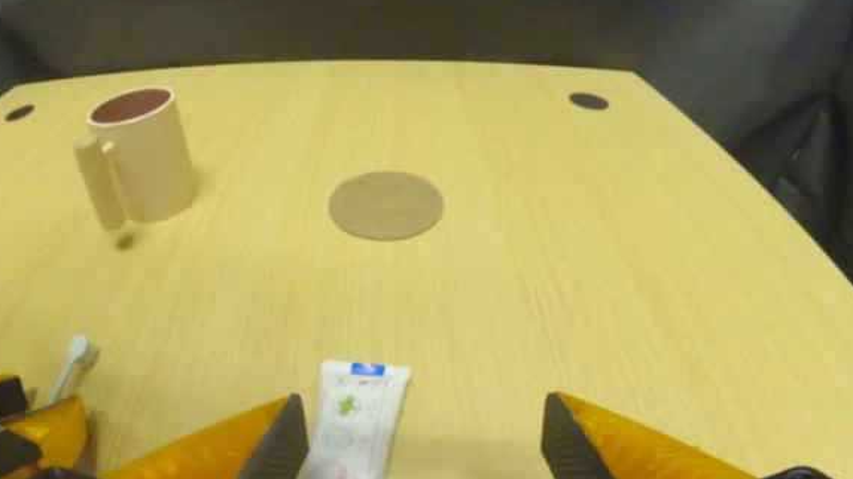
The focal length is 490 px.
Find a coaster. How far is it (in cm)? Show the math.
Location: (387, 204)
Edge pixels: (329, 206), (442, 206)
Size in the image = 442 - 329 = 113 px
Real size ≈ 9.2 cm
Depth = focal length · real size / size in the image = 490 · 9.2 / 113 = 39.9 cm
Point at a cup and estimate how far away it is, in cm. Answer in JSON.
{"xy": [136, 127], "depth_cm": 31.6}
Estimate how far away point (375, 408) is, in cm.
23.6
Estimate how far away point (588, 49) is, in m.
0.68
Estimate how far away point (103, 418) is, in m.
0.22
